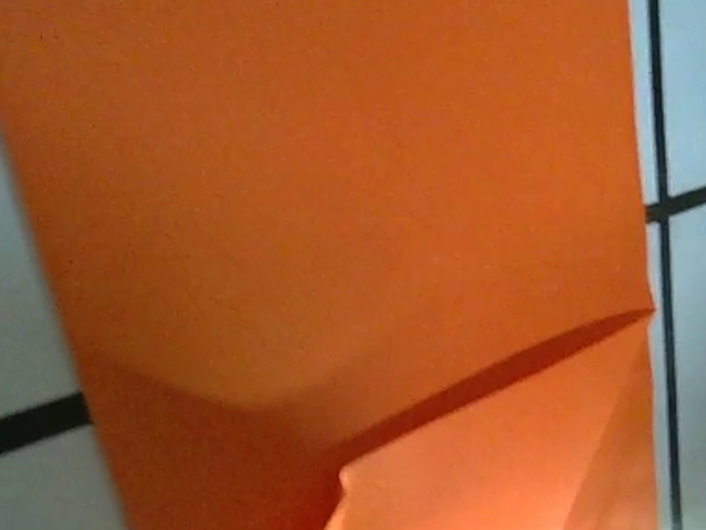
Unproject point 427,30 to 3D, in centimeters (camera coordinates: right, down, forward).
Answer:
(1.0, -3.2, 10.2)

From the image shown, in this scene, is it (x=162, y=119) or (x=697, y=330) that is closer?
(x=162, y=119)

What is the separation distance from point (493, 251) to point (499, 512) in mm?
44

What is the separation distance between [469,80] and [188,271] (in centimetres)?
4.9

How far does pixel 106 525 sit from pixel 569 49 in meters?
0.096

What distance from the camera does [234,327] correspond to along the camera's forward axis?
9.1 cm

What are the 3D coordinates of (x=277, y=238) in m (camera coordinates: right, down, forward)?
(-0.009, -0.003, 0.093)

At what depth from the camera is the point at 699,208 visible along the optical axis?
14.3 cm

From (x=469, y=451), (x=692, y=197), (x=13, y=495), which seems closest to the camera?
(x=13, y=495)

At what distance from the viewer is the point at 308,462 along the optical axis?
0.098m

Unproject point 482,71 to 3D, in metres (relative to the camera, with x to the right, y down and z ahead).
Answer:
(0.019, -0.028, 0.108)

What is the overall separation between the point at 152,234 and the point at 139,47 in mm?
20

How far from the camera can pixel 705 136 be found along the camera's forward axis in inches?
5.56

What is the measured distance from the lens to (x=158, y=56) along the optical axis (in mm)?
83

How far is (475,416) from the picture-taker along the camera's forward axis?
0.114 m

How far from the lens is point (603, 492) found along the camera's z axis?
134 millimetres

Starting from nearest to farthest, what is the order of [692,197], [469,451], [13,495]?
[13,495]
[469,451]
[692,197]

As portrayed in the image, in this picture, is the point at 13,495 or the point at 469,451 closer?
the point at 13,495

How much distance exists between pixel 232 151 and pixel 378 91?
0.022 m

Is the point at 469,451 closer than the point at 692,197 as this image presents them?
Yes

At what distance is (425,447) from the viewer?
0.109 meters

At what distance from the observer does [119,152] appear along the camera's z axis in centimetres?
8.2

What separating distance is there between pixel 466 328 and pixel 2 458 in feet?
0.207
